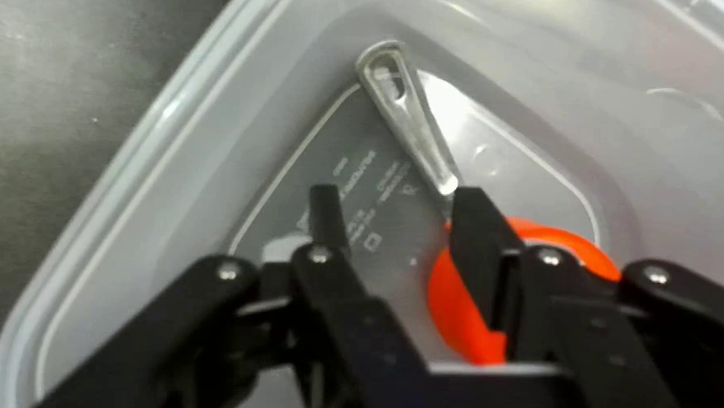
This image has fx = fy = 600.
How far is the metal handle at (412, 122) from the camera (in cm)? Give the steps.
Real size ~ 1.5 cm
Opposite edges: (393, 134), (431, 111)
Apparent size = sqrt((431 - 393)**2 + (134 - 111)**2) = 44 px
Depth = focal length * real size / apparent size = 600 * 1.5 / 44 = 20.5 cm
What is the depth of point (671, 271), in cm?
11.8
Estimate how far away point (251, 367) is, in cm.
11.8
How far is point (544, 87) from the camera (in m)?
0.208
